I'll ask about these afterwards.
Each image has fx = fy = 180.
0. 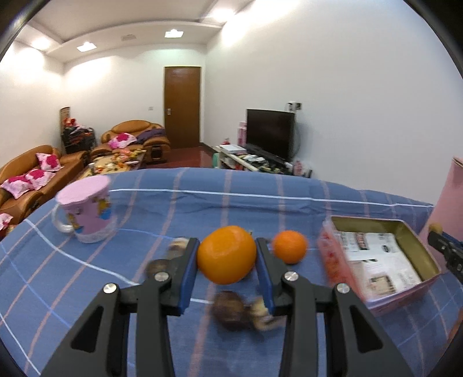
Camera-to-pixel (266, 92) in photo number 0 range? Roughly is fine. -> 1.7 metres.
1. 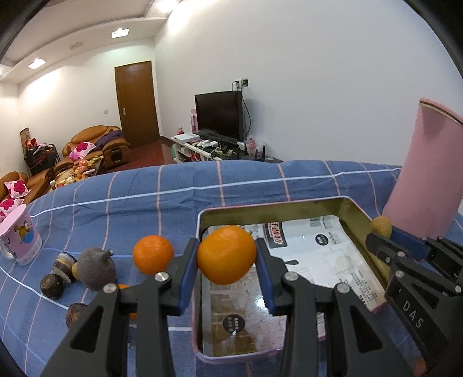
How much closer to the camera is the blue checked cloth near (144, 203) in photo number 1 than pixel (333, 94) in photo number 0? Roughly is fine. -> 0.8 metres.
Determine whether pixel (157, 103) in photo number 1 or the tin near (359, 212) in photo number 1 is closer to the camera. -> The tin near (359, 212) in photo number 1.
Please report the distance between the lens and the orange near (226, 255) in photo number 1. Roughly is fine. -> 0.1 metres.
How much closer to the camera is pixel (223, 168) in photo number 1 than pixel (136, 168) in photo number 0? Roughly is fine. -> 1.3 metres.
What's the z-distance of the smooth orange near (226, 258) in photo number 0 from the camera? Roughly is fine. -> 0.1 metres.
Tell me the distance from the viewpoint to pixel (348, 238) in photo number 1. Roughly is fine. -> 0.2 metres.
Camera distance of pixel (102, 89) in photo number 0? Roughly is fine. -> 2.7 metres.
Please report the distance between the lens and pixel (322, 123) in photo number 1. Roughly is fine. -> 0.9 metres.
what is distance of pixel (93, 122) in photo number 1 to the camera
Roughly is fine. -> 2.8 metres.
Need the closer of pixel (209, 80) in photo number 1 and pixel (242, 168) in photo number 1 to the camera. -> Pixel (242, 168) in photo number 1.
